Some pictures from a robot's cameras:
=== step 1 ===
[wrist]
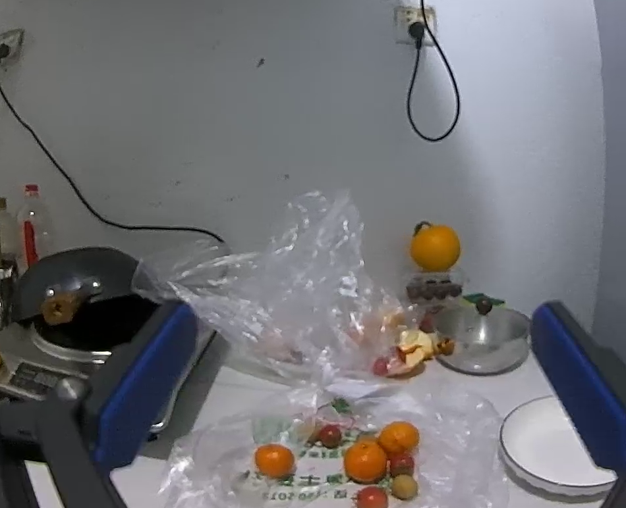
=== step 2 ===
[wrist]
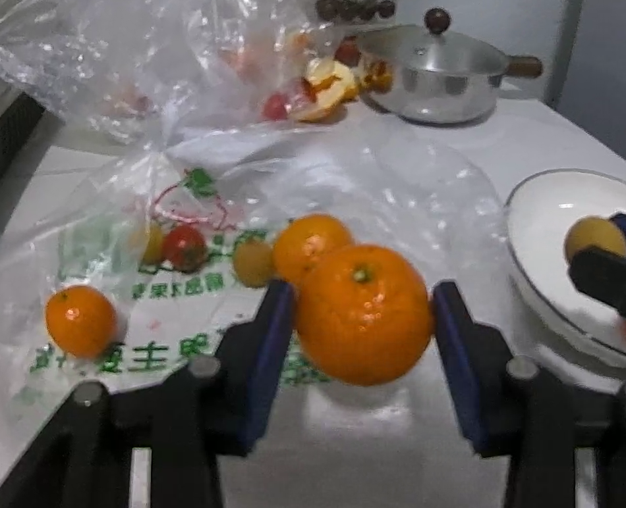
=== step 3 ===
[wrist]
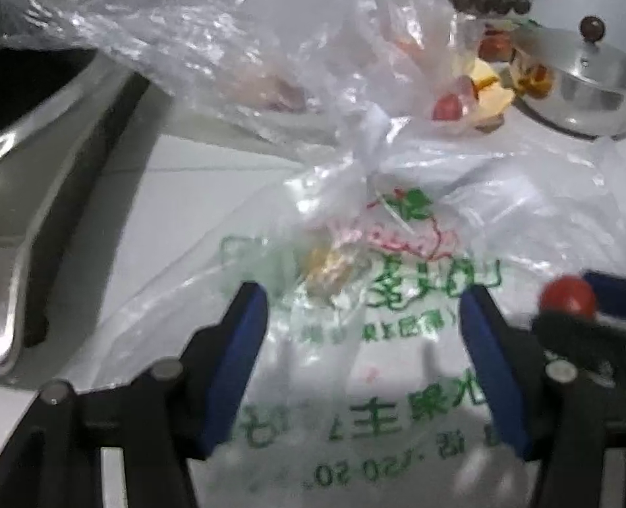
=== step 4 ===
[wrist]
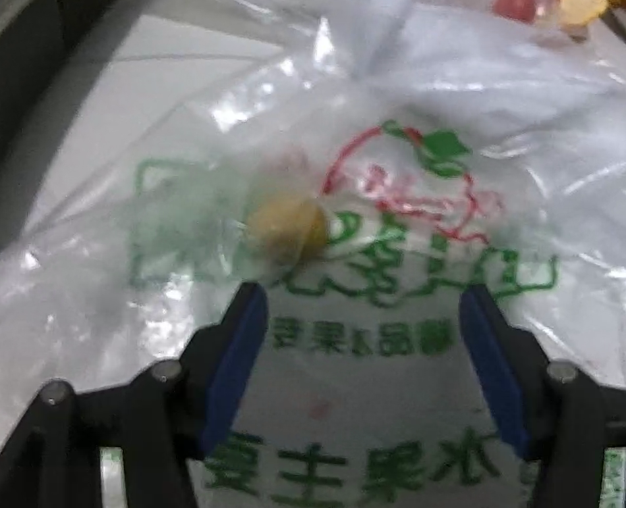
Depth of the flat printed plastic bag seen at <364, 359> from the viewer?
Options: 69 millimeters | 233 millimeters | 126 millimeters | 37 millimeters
126 millimeters
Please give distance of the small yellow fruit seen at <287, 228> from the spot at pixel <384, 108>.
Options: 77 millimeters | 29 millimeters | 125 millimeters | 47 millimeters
47 millimeters
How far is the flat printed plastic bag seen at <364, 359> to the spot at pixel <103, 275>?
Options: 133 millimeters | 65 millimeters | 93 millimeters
93 millimeters
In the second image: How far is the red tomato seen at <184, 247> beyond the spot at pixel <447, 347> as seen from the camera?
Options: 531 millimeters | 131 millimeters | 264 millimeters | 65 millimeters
131 millimeters
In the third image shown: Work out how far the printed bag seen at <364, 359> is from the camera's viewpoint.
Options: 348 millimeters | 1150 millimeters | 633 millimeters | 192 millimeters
192 millimeters
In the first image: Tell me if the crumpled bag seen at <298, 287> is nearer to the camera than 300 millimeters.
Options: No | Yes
No
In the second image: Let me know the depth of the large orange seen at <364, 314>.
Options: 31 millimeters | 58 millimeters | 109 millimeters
109 millimeters
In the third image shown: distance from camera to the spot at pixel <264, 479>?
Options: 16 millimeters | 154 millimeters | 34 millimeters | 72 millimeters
154 millimeters
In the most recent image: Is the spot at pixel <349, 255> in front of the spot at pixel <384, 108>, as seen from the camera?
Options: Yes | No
No
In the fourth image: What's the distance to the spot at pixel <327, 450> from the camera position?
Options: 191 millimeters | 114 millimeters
114 millimeters
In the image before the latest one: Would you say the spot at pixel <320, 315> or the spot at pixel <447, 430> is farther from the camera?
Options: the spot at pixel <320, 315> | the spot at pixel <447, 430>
the spot at pixel <320, 315>
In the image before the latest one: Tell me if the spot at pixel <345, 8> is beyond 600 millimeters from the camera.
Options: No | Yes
No
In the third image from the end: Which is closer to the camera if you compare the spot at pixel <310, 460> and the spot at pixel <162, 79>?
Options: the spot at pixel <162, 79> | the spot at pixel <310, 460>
the spot at pixel <310, 460>
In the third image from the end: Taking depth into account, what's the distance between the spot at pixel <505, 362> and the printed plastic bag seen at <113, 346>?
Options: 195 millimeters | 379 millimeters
195 millimeters
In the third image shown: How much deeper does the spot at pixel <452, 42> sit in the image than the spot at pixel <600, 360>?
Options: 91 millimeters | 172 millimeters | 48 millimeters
172 millimeters
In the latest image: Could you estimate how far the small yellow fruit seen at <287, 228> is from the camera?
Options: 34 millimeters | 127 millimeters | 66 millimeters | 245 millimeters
127 millimeters
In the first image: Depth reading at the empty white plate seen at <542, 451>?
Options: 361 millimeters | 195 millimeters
361 millimeters
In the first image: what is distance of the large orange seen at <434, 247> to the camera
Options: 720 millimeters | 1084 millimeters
720 millimeters
